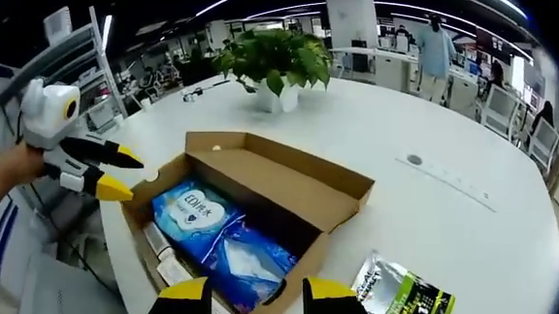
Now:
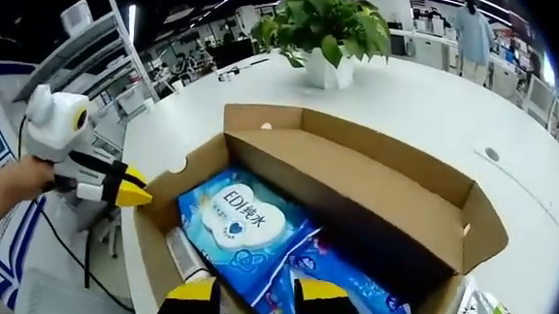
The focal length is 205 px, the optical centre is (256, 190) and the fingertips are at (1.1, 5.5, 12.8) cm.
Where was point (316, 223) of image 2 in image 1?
[243, 212]
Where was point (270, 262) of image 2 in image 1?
[213, 236]
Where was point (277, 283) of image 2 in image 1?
[216, 247]
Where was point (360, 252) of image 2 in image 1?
[271, 229]
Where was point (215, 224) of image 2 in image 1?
[179, 216]
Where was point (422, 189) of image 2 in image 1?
[330, 189]
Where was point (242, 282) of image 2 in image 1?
[194, 249]
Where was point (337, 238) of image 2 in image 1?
[257, 222]
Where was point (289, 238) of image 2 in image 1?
[226, 222]
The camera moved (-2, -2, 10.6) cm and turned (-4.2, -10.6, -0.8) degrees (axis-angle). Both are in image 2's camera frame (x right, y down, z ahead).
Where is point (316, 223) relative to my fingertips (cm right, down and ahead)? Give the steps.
In image 1: (243, 212)
Lens distortion: too large to triangulate
Estimated depth ≈ 17.7 cm
Right of the camera ≈ 5.4 cm
Down from the camera ≈ 3.0 cm
From the fingertips = (right, down, depth) − fingertips = (5.4, 3.0, 17.7) − (1.1, 5.5, 12.8) = (4.3, -2.5, 4.9) cm
Would closing now pinch that exact spot? no
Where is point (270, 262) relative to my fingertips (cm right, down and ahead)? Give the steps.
In image 1: (213, 236)
Lens distortion: small
Without the rotation = (213, 236) rotated by (4.2, 10.6, 0.8) degrees = (251, 219)
Parallax in y = 219 − 262 = -43 px
Pixels from centre = 219 − 190 = 29 px
Depth = (focal length × move down − pixels from centre × move ahead) / parallax = (205 × (-2) − 29 × 10.6) / (-43) = (-410 − 307.4) / (-43) = -717.4 / (-43) = 16.7 cm
Right of the camera ≈ 1.2 cm
Down from the camera ≈ 6.1 cm
From the fingertips = (right, down, depth) − fingertips = (1.2, 6.1, 16.7) − (1.1, 5.5, 12.8) = (0.1, 0.6, 3.9) cm
Would closing now pinch that exact spot? no
